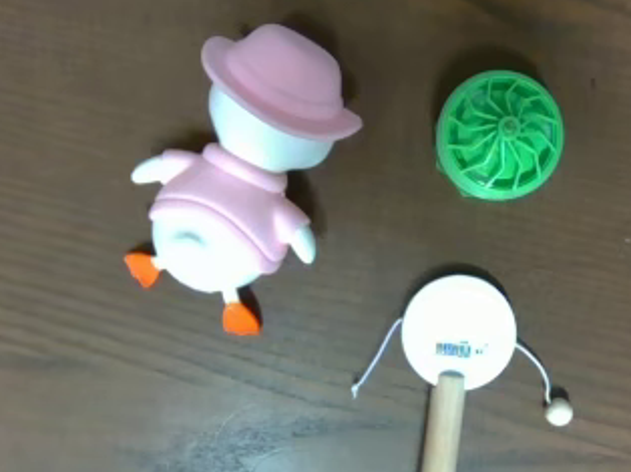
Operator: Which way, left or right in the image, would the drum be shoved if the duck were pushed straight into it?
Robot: right
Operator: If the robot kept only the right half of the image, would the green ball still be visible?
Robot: yes
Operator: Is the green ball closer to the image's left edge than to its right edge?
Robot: no
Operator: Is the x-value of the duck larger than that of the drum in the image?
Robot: no
